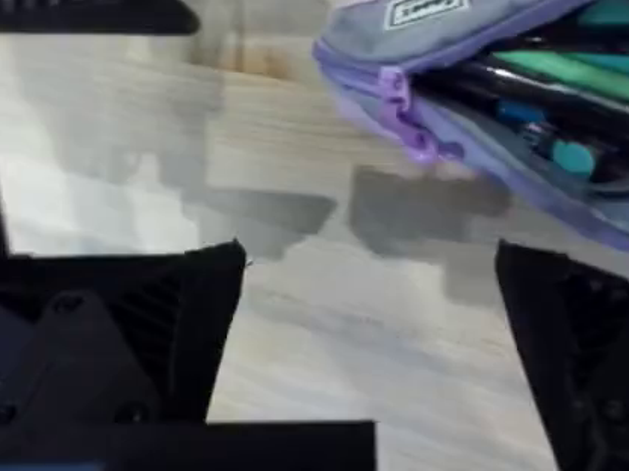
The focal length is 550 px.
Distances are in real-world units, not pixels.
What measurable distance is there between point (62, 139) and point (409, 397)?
1.005ft

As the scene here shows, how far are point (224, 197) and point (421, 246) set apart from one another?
0.136m

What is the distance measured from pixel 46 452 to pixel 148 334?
1.76 inches

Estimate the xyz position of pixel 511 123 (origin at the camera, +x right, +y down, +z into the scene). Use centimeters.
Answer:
(9.5, -5.4, 25.6)

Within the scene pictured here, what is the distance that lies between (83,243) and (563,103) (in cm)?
35.5

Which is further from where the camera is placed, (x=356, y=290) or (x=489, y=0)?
(x=356, y=290)

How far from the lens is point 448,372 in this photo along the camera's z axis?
33.8cm

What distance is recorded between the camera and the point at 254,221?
0.369 metres

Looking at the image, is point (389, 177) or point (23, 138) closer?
point (389, 177)

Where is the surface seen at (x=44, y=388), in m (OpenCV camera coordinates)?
(-0.056, 0.032, 0.122)

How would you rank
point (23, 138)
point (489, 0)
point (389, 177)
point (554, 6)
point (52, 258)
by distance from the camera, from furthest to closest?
point (23, 138)
point (389, 177)
point (52, 258)
point (489, 0)
point (554, 6)

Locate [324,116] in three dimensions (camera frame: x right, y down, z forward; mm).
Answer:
(6, -71, 329)

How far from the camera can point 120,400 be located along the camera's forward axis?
0.388ft

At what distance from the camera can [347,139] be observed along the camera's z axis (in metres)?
0.327

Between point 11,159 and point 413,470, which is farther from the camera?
point 11,159

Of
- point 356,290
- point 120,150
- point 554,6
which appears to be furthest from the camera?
point 120,150

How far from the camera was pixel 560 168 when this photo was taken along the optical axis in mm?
239

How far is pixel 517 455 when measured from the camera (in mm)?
333

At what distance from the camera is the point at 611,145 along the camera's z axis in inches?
9.44

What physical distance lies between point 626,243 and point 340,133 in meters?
0.177

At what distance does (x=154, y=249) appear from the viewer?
1.345 ft

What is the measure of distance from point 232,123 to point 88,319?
0.768ft

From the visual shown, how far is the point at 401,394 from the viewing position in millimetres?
356
